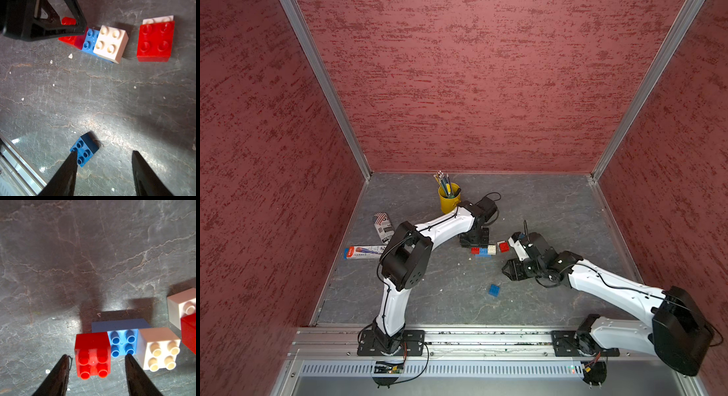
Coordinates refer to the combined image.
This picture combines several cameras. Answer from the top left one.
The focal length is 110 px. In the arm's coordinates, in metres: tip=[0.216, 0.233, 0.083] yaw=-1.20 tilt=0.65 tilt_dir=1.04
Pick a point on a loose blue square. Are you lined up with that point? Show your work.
Loose blue square: at (84, 149)
Spot straight below the gripper: (124, 135)
Gap right in the image ≈ -0.057 m
Gap up in the image ≈ -0.022 m
Image right, in the arm's axes = (cos(yaw), sin(yaw)) = (cos(-1.20), sin(-1.20)) = (0.362, -0.932)
Image up, in the arm's axes = (-sin(yaw), cos(yaw)) = (0.932, 0.362)
Move = gap right · image right + gap up · image up = -0.057 · (0.362, -0.932) + (-0.022) · (0.932, 0.362) = (-0.041, 0.045) m
Target = tip + move = (0.216, 0.233) + (-0.041, 0.045) = (0.175, 0.278) m
Distance to move = √((-0.041)² + 0.045²) = 0.061 m
Lined up (within 0.02 m)? 0.061 ≥ 0.02, so no
